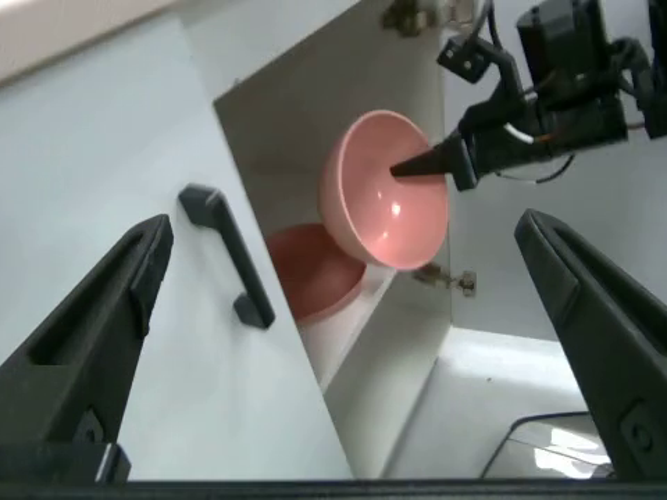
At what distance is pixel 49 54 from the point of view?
5.67 inches

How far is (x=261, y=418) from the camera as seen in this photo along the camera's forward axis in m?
0.31

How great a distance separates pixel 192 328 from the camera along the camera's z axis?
23.3cm

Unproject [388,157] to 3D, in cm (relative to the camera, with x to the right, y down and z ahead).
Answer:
(5.3, -9.2, 45.9)

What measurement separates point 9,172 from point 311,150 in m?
0.58

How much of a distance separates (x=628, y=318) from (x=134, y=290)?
0.10 meters

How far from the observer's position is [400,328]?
80.7 centimetres

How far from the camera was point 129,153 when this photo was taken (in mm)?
180

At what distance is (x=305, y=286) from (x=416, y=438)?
1.379 ft

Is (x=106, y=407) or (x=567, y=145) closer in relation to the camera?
(x=106, y=407)

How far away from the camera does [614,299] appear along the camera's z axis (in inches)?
3.86

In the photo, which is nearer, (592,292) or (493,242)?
(592,292)

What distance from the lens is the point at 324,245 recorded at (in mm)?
565

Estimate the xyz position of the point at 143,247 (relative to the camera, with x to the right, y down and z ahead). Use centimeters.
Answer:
(-4.5, 0.0, 10.5)

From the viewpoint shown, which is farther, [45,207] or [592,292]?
[45,207]

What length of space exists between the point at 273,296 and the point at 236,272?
0.05 meters

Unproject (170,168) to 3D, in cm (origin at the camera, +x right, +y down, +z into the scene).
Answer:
(-7.3, -3.6, 20.0)

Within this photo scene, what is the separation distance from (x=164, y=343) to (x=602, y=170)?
54.8cm

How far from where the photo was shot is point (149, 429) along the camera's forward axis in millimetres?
212

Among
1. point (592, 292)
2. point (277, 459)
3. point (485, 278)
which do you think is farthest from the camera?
point (485, 278)

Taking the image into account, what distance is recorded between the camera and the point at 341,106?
2.090 feet

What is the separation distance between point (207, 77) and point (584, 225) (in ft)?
1.82

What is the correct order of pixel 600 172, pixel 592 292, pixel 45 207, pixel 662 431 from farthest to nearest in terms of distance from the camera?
pixel 600 172, pixel 45 207, pixel 592 292, pixel 662 431
